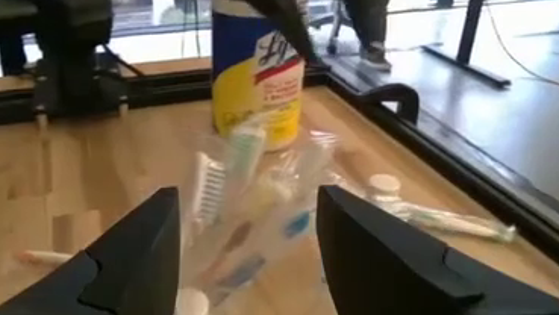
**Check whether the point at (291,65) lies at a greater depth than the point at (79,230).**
yes

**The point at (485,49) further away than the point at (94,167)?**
yes

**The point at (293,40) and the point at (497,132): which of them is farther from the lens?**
the point at (497,132)

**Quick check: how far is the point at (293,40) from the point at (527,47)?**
about 152.5 in

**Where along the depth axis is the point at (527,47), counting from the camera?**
about 146.3 in

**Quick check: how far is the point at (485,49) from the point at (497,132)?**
about 52.6 in

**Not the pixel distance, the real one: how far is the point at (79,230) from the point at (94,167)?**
about 4.4 in

